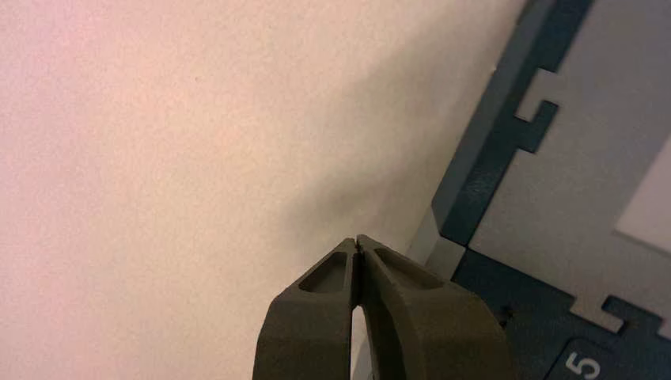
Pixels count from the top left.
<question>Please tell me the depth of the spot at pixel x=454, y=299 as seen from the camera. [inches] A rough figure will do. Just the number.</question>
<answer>3</answer>
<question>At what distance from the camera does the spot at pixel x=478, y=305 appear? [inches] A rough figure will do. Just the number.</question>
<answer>3</answer>
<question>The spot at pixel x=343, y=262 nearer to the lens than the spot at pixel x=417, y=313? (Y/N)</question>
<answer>N</answer>
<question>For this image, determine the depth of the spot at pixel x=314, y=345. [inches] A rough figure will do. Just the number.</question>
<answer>3</answer>
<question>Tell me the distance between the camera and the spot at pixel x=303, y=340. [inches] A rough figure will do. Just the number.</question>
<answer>3</answer>
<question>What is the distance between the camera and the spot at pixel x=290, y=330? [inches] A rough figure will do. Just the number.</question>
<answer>3</answer>
